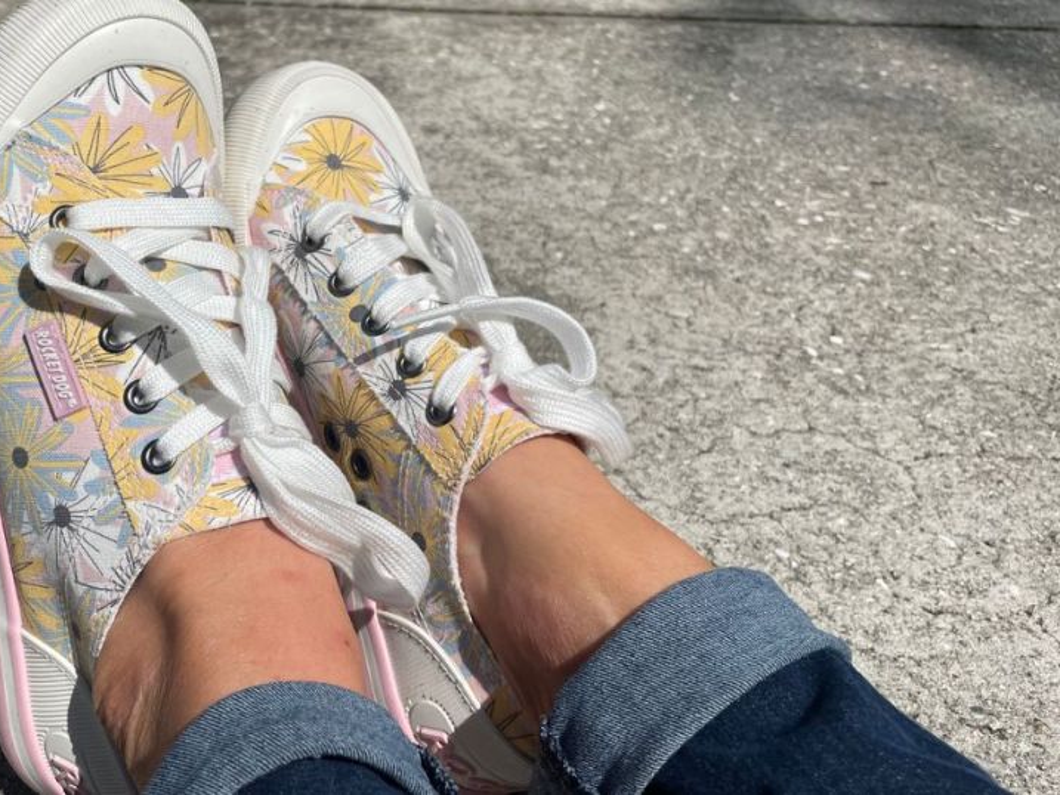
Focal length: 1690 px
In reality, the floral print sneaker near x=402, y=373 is 96 millimetres wide.
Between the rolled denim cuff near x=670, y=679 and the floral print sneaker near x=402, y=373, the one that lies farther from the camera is the floral print sneaker.
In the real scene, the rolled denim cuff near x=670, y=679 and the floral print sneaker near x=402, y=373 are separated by 154 millimetres, point to point.
